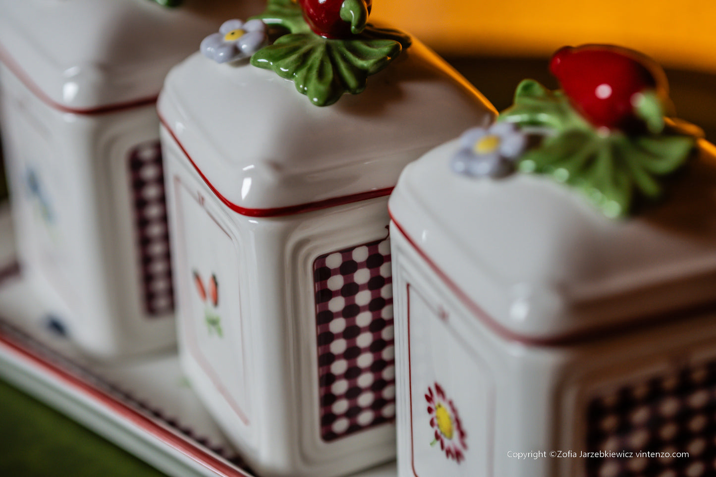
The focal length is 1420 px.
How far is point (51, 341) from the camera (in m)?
0.493
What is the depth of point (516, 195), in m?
0.331
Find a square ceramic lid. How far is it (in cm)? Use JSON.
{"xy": [307, 136], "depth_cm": 37.3}
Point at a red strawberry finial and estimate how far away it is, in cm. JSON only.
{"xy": [613, 86], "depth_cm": 33.0}
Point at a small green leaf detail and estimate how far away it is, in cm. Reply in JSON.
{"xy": [596, 151], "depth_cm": 33.2}
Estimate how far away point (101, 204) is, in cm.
45.0
